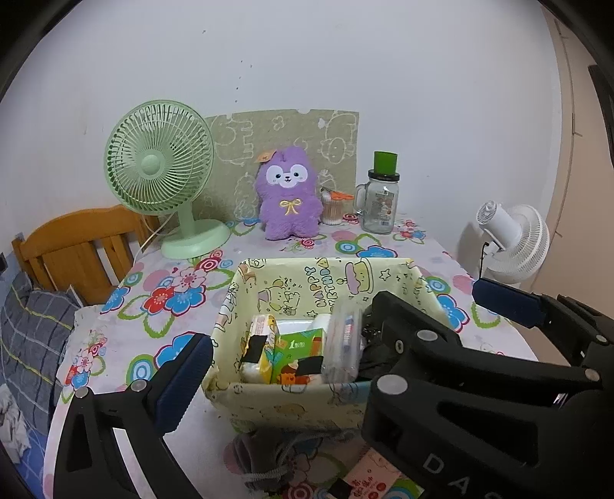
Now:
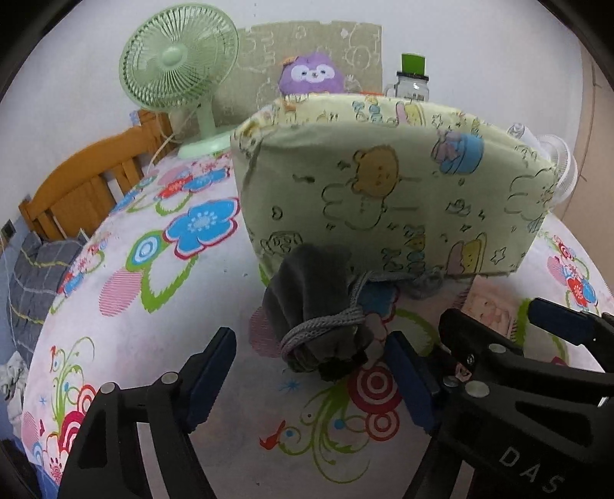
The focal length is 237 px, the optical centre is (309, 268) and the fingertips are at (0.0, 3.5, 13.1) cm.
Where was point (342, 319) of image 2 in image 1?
[271, 475]
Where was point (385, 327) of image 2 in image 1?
[308, 463]
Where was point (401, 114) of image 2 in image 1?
[349, 273]
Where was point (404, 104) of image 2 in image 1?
[353, 264]
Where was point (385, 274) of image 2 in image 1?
[310, 435]
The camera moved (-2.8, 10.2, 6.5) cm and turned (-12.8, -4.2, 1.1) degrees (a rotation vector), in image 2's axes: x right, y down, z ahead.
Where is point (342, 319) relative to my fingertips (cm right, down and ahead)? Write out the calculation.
In image 1: (271, 475)
Lens distortion: too large to triangulate
Depth by eye ≈ 8.9 cm
Right of the camera = (x − centre x) × depth / focal length = (342 − 309) × 8.9 / 237 = 1.2 cm
Down from the camera = (y − centre y) × depth / focal length = (319 − 268) × 8.9 / 237 = 1.9 cm
From the fingertips = (right, down, depth) − fingertips = (1.2, 1.9, 8.9) − (0.0, 3.5, 13.1) = (1.2, -1.6, -4.2) cm
Between the fingers? no
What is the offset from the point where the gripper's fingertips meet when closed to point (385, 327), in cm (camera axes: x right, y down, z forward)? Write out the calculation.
In image 1: (308, 463)
Lens distortion: too large to triangulate
Depth by eye ≈ 13.0 cm
Right of the camera ≈ 4.4 cm
Down from the camera ≈ 3.5 cm
From the fingertips = (right, down, depth) − fingertips = (4.4, 3.5, 13.0) − (0.0, 3.5, 13.1) = (4.4, 0.0, -0.1) cm
Between the fingers? maybe
